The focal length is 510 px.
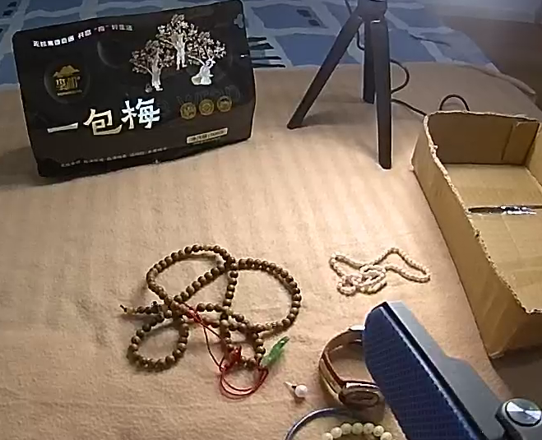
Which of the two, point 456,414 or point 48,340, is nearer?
point 456,414

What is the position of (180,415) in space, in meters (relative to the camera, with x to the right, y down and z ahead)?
(-0.054, 0.131, 0.317)

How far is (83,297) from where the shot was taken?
376 mm

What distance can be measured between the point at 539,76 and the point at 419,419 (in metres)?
1.826

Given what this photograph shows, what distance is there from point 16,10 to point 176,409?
2.901ft

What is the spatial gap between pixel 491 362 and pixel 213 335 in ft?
0.728

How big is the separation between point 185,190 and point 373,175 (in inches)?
7.83

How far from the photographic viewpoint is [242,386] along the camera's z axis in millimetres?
339

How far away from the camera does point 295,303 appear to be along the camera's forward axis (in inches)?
15.49

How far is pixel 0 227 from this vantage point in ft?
1.359

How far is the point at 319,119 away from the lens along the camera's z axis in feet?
1.969

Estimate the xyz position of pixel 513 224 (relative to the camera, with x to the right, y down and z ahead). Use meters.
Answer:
(0.251, 0.011, 0.478)

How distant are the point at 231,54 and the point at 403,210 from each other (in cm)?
23.2

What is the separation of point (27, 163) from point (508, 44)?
6.054ft

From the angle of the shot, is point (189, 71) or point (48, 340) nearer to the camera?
point (48, 340)

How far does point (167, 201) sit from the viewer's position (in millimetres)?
468

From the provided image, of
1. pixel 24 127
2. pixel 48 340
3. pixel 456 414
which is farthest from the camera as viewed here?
pixel 24 127

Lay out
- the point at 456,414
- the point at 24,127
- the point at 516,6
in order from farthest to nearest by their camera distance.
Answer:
the point at 516,6
the point at 24,127
the point at 456,414

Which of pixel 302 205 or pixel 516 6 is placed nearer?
pixel 302 205

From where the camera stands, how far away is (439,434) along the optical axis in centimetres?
8.4

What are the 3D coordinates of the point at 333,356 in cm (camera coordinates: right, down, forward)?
(4.9, 10.0, 36.4)

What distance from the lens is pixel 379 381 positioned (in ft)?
0.360

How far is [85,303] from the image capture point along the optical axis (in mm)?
372
